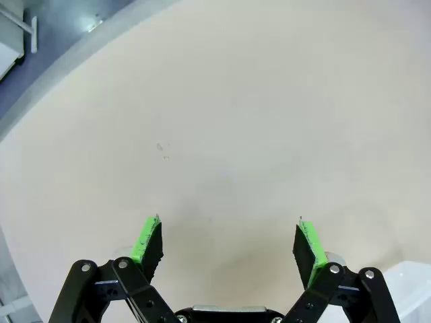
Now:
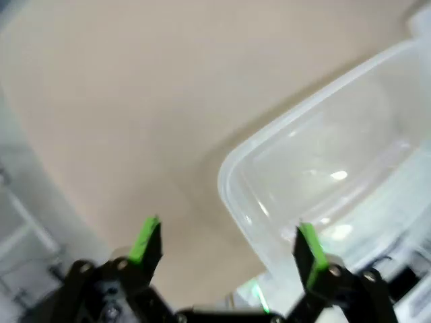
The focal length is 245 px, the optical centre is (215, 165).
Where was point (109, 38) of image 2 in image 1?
[82, 224]
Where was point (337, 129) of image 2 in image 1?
out of view
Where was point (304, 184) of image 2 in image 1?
out of view
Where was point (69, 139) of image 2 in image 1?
[52, 299]
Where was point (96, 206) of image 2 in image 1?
out of view
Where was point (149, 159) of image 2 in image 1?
out of view
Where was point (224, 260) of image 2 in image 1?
out of view
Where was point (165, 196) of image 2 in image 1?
out of view
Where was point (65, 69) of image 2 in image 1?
[48, 239]
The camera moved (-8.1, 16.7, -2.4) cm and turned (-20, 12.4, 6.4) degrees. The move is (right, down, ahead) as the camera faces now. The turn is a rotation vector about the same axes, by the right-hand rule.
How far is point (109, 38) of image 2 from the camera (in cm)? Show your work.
Match in image 1: (82, 224)
Lens distortion: too large to triangulate
Estimated depth ≈ 26.1 cm
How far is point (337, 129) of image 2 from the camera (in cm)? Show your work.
Match in image 1: out of view, so can't triangulate
Estimated depth ≈ 31.1 cm
